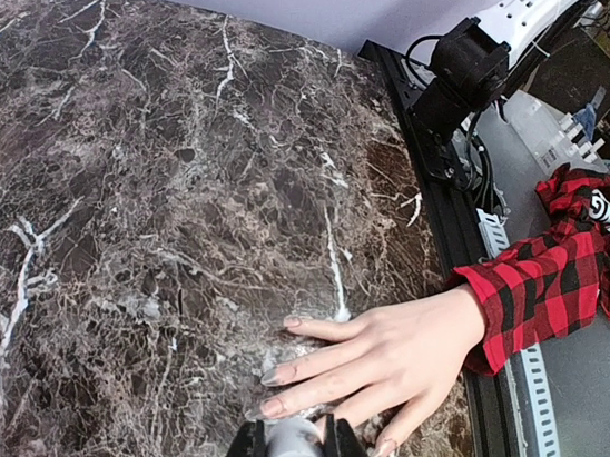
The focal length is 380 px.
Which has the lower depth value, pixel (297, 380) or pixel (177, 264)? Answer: pixel (297, 380)
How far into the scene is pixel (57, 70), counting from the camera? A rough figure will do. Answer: 291 millimeters
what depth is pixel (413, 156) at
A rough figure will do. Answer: 431 millimeters
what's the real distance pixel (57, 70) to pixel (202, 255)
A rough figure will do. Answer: 242 millimeters
